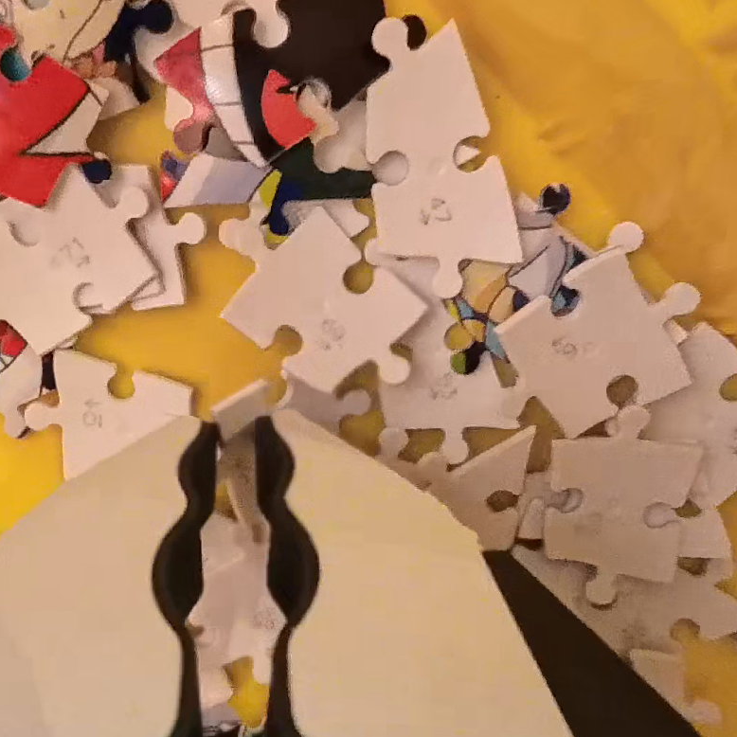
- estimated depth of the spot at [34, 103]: 0.131 m
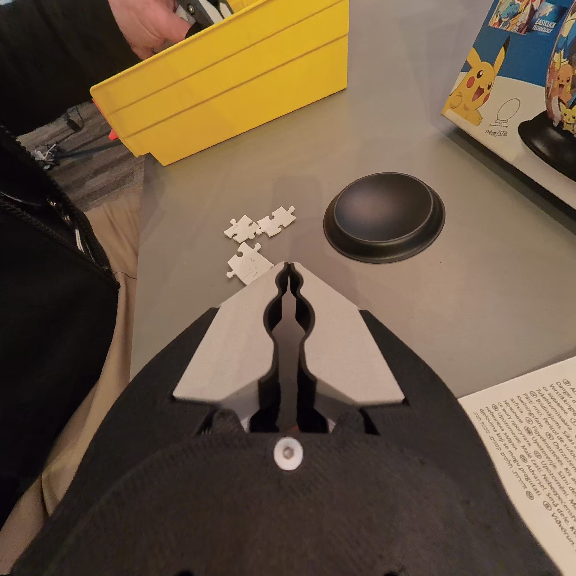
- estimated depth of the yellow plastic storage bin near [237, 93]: 0.279 m
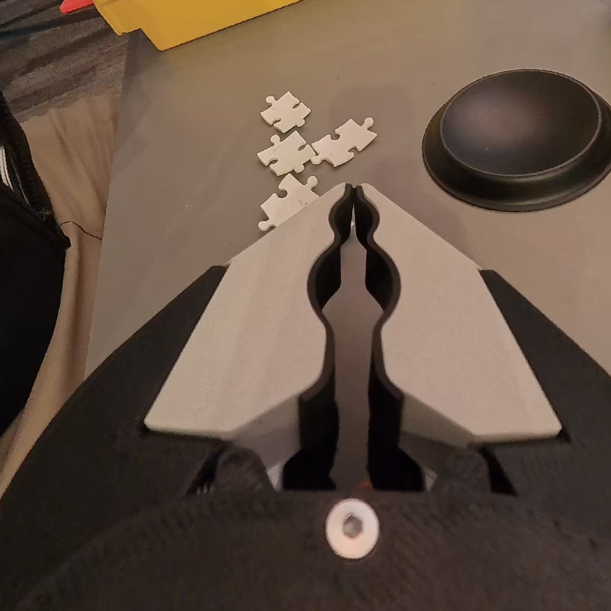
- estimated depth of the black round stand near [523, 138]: 0.179 m
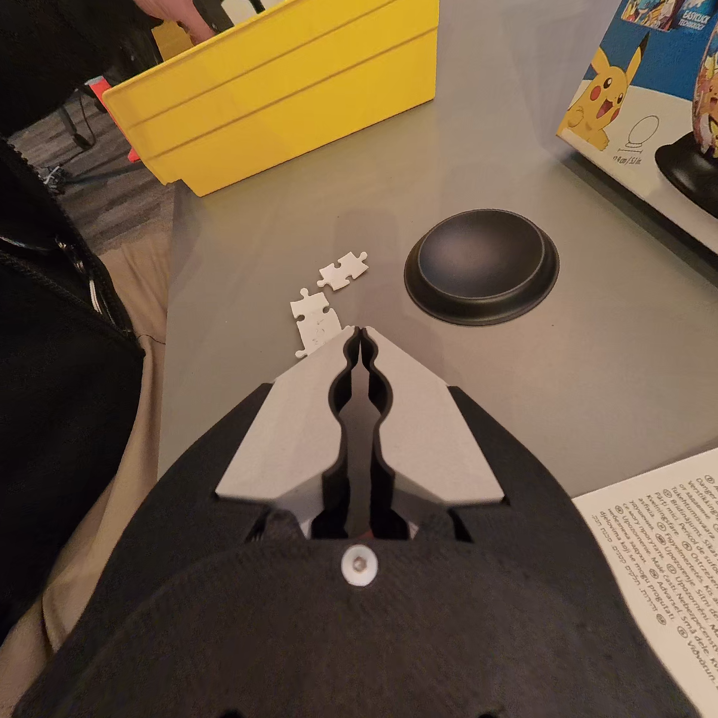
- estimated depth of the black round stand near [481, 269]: 0.177 m
